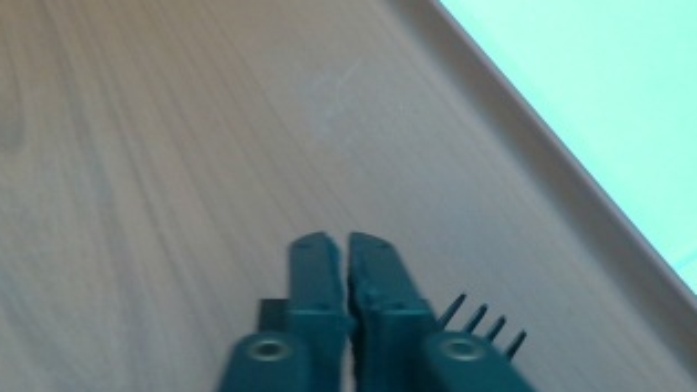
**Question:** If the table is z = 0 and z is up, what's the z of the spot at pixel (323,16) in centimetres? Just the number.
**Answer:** 0.0

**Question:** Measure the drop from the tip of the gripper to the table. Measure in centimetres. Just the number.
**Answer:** 3.1

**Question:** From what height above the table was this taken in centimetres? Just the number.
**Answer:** 13.8

